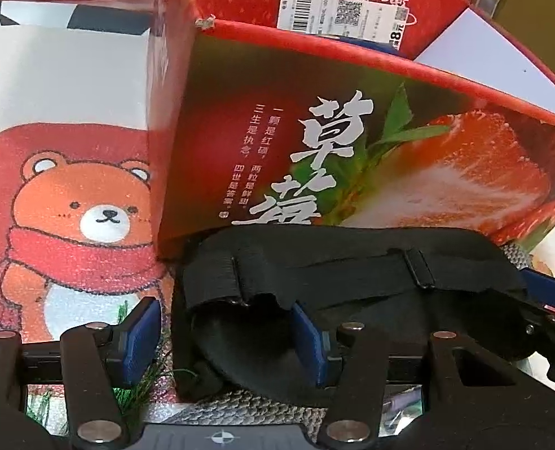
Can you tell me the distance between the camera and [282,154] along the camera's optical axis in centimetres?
16.1

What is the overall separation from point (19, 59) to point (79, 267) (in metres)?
0.210

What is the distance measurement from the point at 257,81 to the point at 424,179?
10.0 centimetres

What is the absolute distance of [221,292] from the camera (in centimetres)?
14.1

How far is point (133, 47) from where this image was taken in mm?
328

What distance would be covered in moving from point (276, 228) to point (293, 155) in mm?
40

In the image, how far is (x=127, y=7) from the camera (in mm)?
504

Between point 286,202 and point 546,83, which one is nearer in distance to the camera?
point 286,202

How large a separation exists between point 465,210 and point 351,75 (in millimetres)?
124

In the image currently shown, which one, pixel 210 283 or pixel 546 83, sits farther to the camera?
pixel 546 83

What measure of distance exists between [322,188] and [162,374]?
0.103 meters

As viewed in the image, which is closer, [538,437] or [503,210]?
[538,437]

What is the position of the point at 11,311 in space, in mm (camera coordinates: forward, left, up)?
(158, 116, -40)

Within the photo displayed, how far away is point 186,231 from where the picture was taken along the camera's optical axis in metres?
0.186

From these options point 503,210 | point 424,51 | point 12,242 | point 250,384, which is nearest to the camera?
point 250,384

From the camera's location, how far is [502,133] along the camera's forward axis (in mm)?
178

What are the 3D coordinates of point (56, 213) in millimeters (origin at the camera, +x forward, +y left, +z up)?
(199, 115, 5)

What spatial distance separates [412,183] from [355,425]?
0.486 feet

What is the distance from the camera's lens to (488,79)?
1.050ft

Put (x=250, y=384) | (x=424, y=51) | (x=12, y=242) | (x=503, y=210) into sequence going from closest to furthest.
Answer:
(x=250, y=384) → (x=12, y=242) → (x=503, y=210) → (x=424, y=51)

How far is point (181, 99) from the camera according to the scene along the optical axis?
0.133 meters

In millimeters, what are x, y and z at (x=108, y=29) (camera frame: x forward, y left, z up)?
(341, 155, 183)

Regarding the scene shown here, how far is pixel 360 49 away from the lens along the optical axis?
134mm
